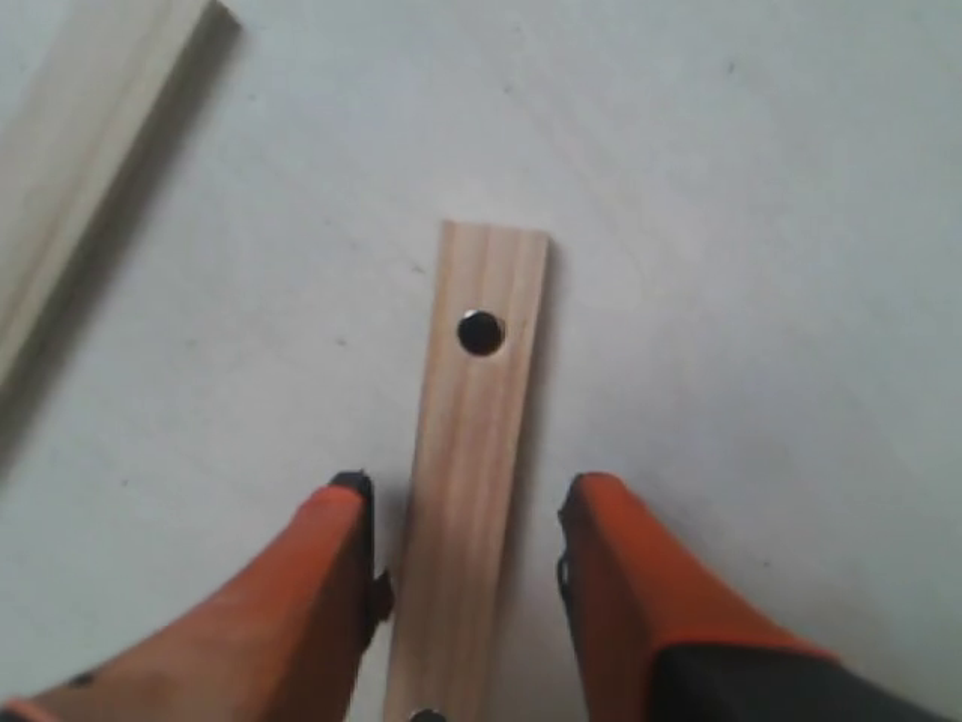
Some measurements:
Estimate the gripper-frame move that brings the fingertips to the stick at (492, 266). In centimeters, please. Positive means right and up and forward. 0.3, 4.1, 1.0
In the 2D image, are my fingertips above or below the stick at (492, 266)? below
